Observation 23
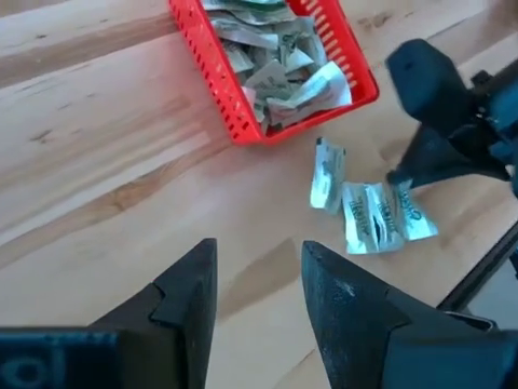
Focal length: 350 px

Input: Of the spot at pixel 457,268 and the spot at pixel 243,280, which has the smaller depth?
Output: the spot at pixel 243,280
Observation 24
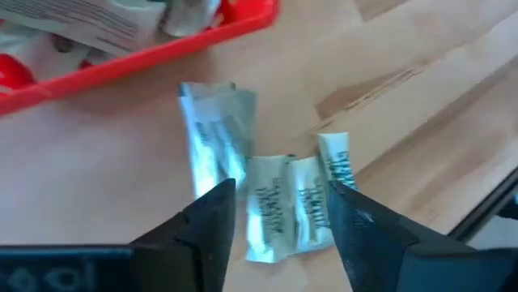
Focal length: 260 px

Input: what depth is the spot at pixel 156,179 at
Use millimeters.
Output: about 135 millimetres
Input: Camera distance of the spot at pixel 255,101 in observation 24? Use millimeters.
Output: about 153 millimetres
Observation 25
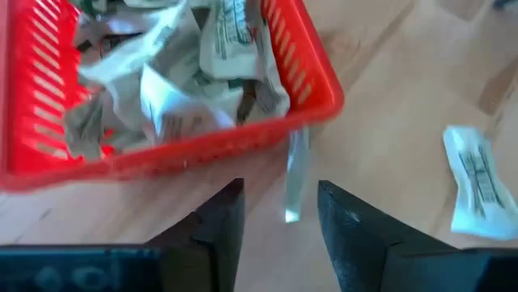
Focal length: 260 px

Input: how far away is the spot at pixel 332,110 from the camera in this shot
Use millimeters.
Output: about 90 millimetres
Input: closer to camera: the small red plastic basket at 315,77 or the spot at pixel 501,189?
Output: the small red plastic basket at 315,77
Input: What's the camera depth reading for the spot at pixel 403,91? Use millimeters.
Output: about 166 millimetres
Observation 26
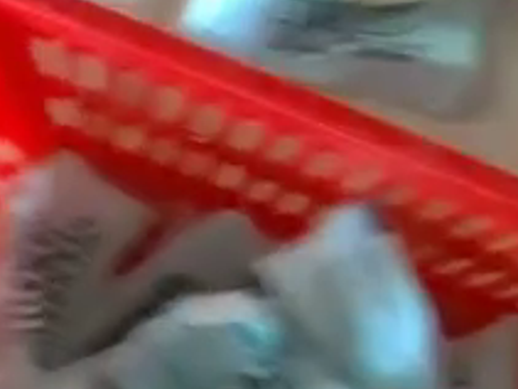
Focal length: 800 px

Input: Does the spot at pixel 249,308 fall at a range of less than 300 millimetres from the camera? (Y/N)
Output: Y
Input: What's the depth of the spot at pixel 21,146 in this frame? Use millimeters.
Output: about 153 millimetres
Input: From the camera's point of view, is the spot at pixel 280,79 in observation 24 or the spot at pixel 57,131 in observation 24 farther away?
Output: the spot at pixel 280,79 in observation 24
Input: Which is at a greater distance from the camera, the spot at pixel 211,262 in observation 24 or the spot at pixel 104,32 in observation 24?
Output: the spot at pixel 104,32 in observation 24
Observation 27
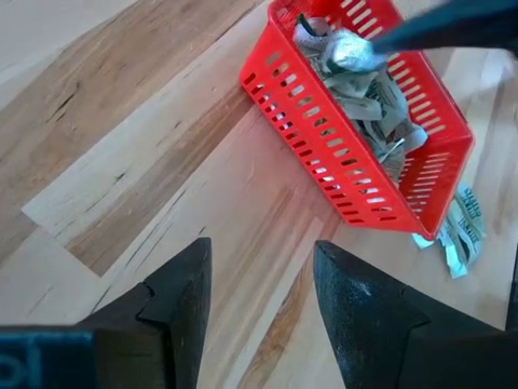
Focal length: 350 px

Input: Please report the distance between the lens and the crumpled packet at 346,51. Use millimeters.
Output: about 208 millimetres
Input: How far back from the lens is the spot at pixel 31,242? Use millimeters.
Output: about 137 millimetres
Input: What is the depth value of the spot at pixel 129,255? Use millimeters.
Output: about 158 millimetres
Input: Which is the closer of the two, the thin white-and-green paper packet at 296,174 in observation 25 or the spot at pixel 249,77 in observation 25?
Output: the spot at pixel 249,77 in observation 25
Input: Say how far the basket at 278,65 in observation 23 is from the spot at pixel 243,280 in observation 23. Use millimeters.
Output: about 156 millimetres
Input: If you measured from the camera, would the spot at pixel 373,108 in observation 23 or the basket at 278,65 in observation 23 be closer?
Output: the basket at 278,65 in observation 23
